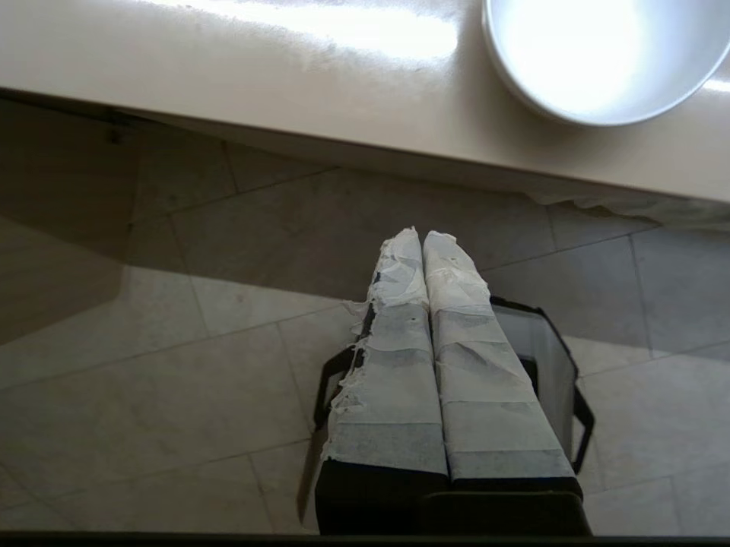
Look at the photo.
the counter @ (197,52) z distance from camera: 295 mm
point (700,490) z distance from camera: 1258 mm
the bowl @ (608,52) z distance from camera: 262 mm
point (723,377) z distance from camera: 1211 mm
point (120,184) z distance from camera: 1130 mm
